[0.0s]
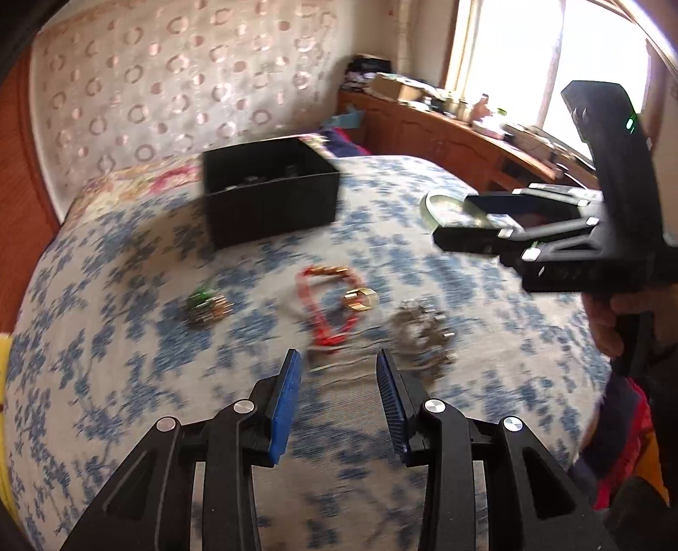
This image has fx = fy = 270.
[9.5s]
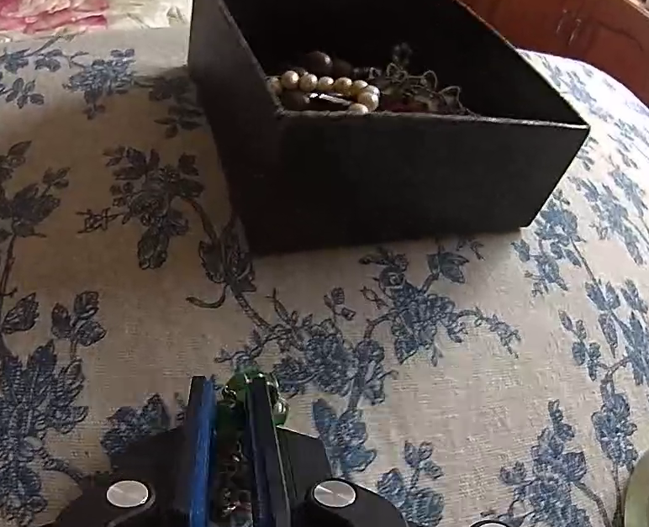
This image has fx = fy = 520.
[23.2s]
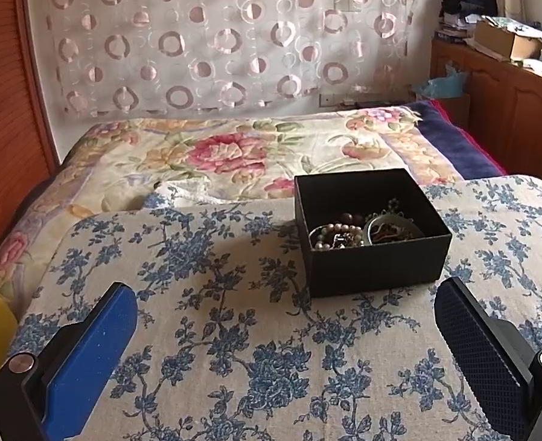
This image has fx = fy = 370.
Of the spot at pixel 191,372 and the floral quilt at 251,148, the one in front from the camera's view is the spot at pixel 191,372.
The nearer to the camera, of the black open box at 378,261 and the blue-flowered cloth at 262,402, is the blue-flowered cloth.
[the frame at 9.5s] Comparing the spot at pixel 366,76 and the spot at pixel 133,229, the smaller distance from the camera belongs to the spot at pixel 133,229.
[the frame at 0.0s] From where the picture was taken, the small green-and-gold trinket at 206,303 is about 0.175 m away.
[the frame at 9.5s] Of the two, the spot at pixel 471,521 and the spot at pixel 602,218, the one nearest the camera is the spot at pixel 471,521.
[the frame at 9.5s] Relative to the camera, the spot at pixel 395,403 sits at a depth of 0.148 m.
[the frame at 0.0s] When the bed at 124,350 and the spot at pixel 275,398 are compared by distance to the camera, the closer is the spot at pixel 275,398.
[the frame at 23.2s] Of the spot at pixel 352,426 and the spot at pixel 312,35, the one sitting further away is the spot at pixel 312,35.
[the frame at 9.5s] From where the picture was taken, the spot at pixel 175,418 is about 0.127 m away.
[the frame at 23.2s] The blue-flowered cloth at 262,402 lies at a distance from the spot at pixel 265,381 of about 0.018 m.
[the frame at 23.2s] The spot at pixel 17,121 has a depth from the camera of 0.972 m.
